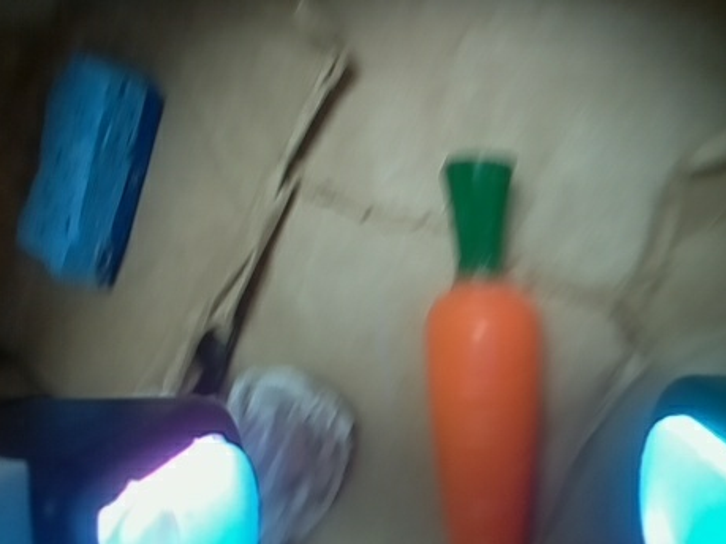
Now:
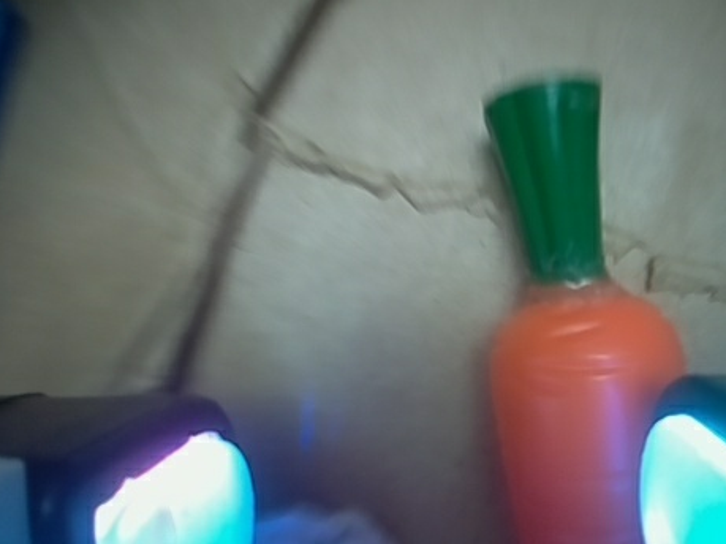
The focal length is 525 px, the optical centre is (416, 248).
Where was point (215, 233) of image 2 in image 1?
[265, 236]
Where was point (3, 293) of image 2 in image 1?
[144, 263]
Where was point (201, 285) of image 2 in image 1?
[256, 266]
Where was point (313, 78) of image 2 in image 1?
[328, 143]
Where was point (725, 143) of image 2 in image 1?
[587, 195]
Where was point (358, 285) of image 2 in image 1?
[345, 273]
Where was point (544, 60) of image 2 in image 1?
[471, 136]
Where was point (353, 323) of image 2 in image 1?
[340, 296]
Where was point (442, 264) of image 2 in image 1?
[396, 264]
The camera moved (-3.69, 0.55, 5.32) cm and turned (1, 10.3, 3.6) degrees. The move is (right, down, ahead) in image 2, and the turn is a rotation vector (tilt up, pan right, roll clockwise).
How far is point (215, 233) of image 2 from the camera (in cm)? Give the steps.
Match in image 1: (265, 236)
Lens distortion: small
With the camera's turn undone = (265, 236) rotated by (-1, -10.3, -3.6) degrees = (156, 258)
Parallax in x = 156 - 215 = -59 px
Pixels from centre = 156 - 416 = -260 px
Depth = (focal length · move right - pixels from centre · move ahead) / parallax = (525 · (-3.69) - (-260) · 5.32) / (-59) = (-1937.25 - (-1383.2)) / (-59) = -554.05 / (-59) = 9.4 cm
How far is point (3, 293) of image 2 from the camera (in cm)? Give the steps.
Match in image 1: (144, 263)
Lens distortion: too large to triangulate
Estimated depth ≈ 9.5 cm
